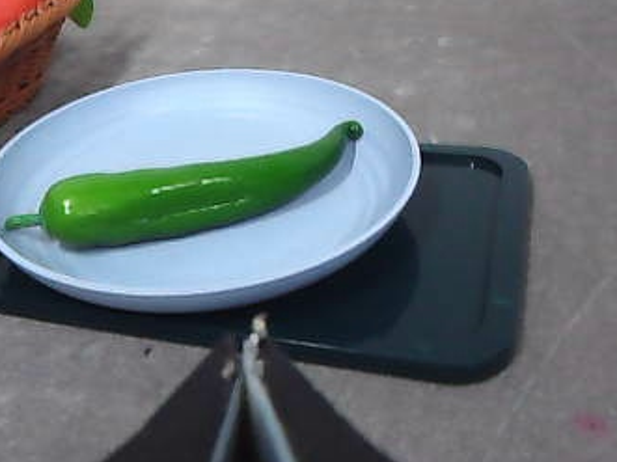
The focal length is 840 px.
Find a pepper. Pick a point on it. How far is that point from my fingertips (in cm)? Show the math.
Where the fingertips would meet: at (243, 358), depth ≈ 13.4 cm
Pepper: at (144, 203), depth ≈ 35.5 cm
Forward = object depth − fingertip depth = 35.5 − 13.4 = 22.1 cm
Right of the fingertips ≈ -4.2 cm
Down from the fingertips ≈ -2.3 cm
Straight-line distance = √(forward² + right² + down²) = √(22.1² + (-4.2)² + (-2.3)²) = 22.6 cm
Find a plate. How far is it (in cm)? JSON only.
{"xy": [211, 114], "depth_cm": 46.3}
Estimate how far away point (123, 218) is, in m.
0.354
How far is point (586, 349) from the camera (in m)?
0.303
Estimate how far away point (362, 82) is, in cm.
51.2
